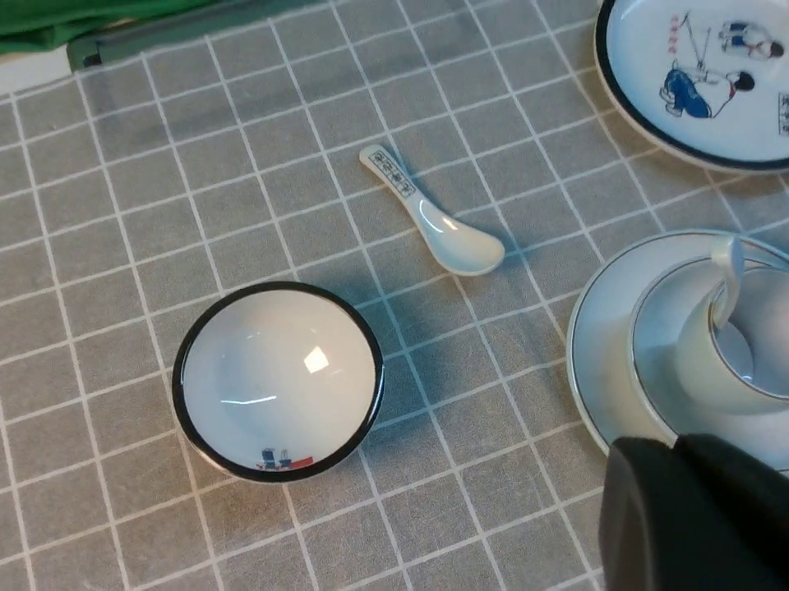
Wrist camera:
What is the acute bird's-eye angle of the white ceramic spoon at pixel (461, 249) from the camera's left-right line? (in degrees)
Roughly 46 degrees
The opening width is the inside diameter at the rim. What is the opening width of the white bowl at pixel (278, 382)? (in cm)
Roughly 9.8 cm
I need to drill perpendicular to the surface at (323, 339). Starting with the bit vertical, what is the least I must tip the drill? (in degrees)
Roughly 43 degrees
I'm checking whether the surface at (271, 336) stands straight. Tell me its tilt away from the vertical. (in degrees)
Roughly 51 degrees
